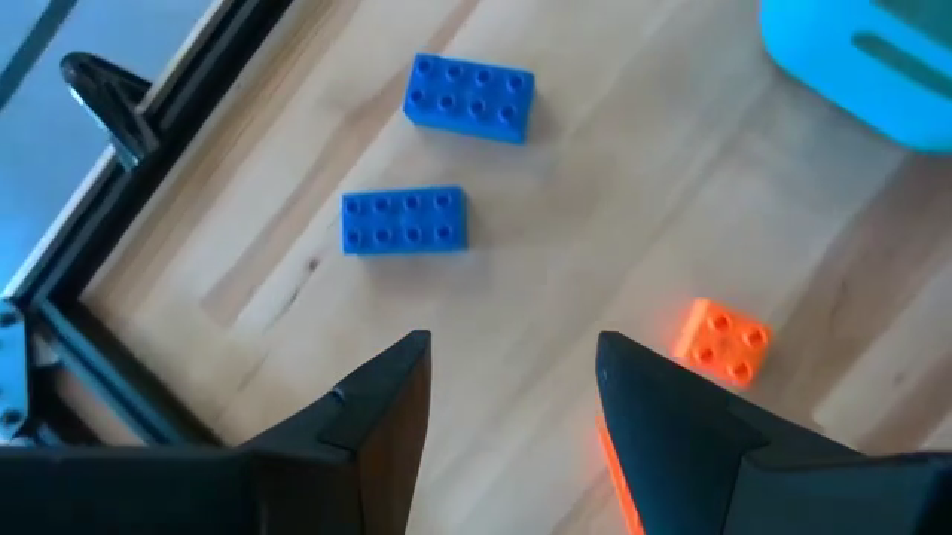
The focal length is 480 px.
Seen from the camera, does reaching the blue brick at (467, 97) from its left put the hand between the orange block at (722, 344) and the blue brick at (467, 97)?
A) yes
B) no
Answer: B)
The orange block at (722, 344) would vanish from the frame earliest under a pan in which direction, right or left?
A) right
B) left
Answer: B)
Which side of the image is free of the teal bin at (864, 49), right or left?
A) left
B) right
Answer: A)
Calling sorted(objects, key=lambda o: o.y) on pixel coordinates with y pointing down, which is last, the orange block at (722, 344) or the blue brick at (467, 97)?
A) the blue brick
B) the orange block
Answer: B)
